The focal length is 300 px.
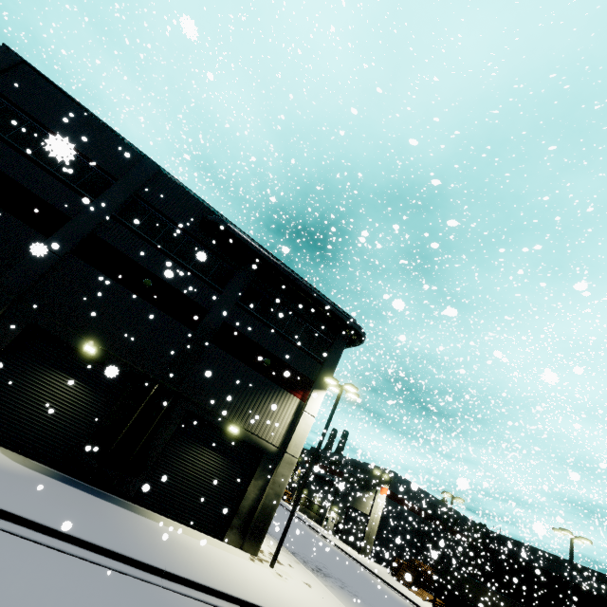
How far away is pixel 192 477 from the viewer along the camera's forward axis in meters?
15.4

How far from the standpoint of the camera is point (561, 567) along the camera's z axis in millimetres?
40438

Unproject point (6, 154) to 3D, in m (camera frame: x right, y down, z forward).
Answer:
(-14.24, -7.15, 14.53)

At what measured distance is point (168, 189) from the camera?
18.0 metres

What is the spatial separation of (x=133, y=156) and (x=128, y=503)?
704 inches

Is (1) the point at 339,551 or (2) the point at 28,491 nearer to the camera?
(2) the point at 28,491

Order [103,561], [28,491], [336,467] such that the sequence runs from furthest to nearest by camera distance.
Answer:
[336,467]
[28,491]
[103,561]

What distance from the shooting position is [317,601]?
539 inches

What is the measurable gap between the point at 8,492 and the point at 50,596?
13.8 feet

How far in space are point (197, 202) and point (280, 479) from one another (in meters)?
17.0

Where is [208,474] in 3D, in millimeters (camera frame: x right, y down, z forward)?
(-4942, 8875, 15734)

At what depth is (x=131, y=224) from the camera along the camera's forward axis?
16656 millimetres

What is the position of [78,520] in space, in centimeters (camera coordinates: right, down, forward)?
(-708, 681, 954)

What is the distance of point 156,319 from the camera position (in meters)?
16.0

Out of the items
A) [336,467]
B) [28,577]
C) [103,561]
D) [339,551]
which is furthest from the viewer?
[336,467]

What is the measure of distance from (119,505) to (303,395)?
10.4m

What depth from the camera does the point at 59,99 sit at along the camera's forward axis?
16281mm

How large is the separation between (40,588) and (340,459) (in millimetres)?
53354

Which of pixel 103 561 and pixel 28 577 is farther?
pixel 103 561

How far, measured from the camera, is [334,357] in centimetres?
2066

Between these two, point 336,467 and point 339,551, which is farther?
point 336,467

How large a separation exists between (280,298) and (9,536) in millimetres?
14985

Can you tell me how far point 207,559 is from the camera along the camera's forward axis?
38.9 ft
